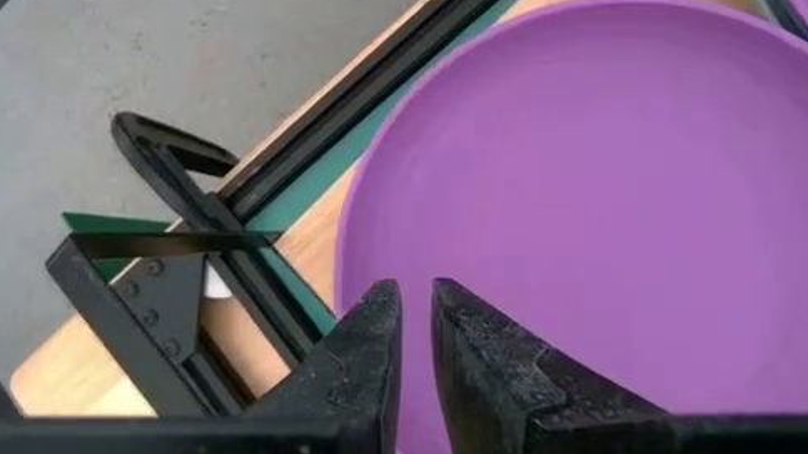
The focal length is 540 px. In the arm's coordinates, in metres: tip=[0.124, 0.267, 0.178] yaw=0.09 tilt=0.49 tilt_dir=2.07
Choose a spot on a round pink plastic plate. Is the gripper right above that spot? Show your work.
Round pink plastic plate: pixel (631, 167)
Going straight down, the gripper lands at: (463, 284)
Offset right in the image ≈ 0.075 m
Offset up in the image ≈ 0.051 m
Image right, in the arm's axes = (cos(yaw), sin(yaw)) = (cos(0.09), sin(0.09)) = (0.996, 0.090)
Image up, in the arm's axes = (-sin(yaw), cos(yaw)) = (-0.090, 0.996)
Move = offset right × image right + offset up × image up = 0.075 × (0.996, 0.090) + 0.051 × (-0.090, 0.996) = (0.070, 0.058) m
New position = tip + move = (0.124, 0.267) + (0.070, 0.058) = (0.194, 0.325) m
Length of the move = √(0.070² + 0.058²) = 0.091 m
Lined up (within 0.02 m)? 0.091 ≥ 0.02, so no
